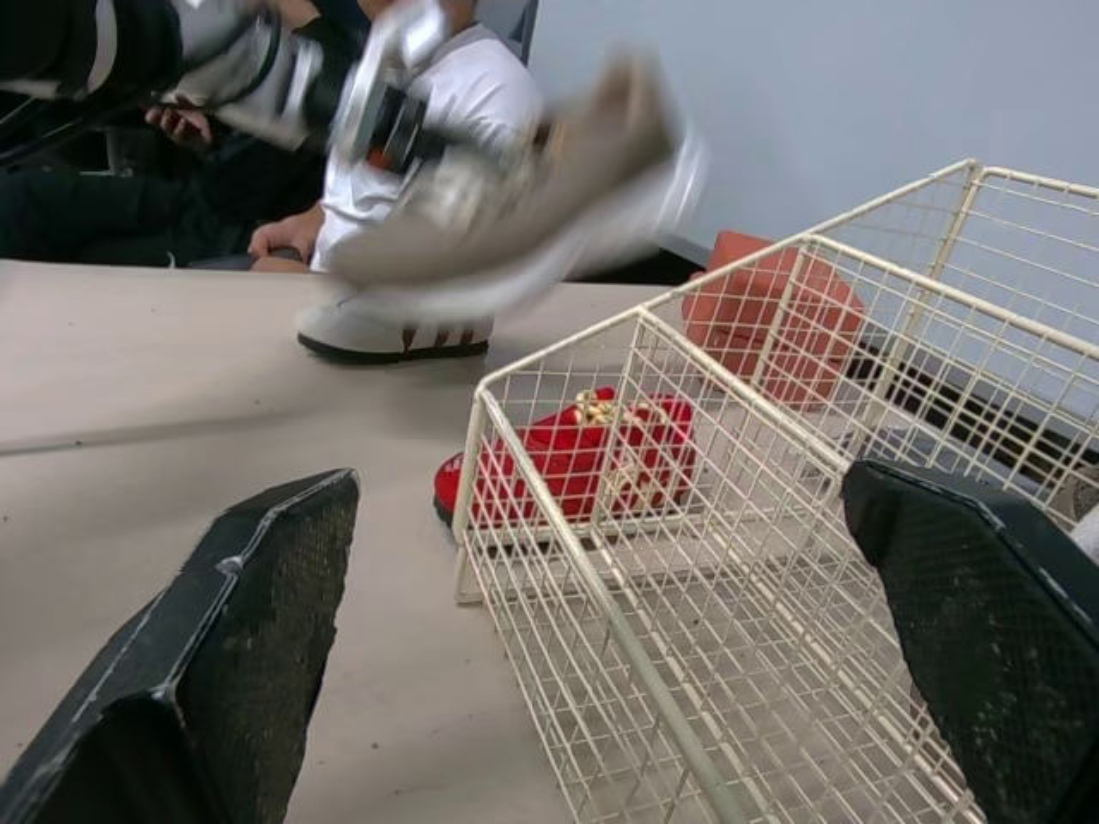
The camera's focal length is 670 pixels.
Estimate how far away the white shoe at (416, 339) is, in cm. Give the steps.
Real size ≈ 14.8 cm
Edge pixels: (297, 320), (485, 351)
Size in pixels = sqrt((485 - 297)^2 + (351 - 320)^2) = 191 px
Distance = focal length * real size / size in pixels = 670 * 14.8 / 191 = 51.9 cm
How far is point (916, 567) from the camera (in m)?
0.082
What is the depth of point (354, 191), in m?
0.896
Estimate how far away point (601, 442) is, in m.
0.336
